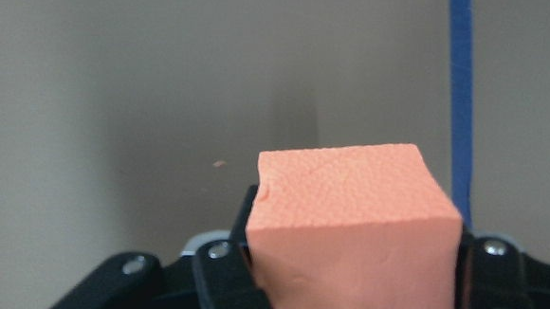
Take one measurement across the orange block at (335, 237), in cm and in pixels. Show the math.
Physical size ≈ 5.2 cm
Opposite edges: (247, 237), (459, 237)
Size in the image = 459 - 247 = 212 px
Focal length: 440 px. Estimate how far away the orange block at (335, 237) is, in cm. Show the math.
Depth = focal length · physical size / size in the image = 440 · 5.2 / 212 = 10.8 cm
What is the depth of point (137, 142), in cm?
18.5
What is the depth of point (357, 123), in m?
0.186
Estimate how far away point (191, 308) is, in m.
0.100
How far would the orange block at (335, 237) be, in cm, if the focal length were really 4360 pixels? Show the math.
Depth = focal length · physical size / size in the image = 4360 · 5.2 / 212 = 106.9 cm
